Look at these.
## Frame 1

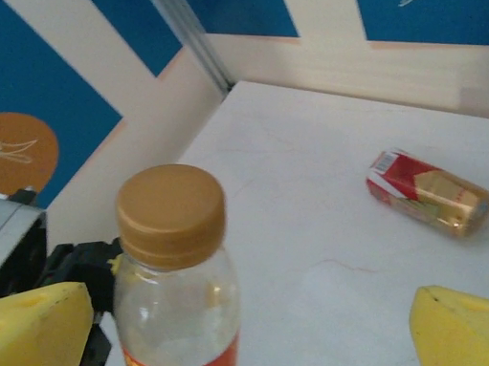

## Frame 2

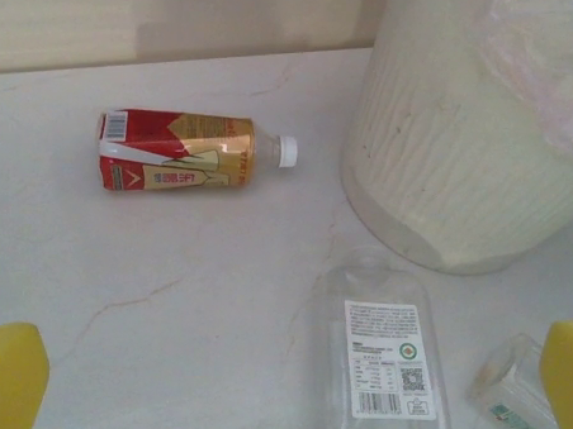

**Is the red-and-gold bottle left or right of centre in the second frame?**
left

